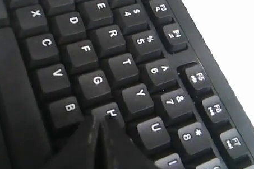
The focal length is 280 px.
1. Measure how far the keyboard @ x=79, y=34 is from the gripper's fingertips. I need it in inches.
2.6 in
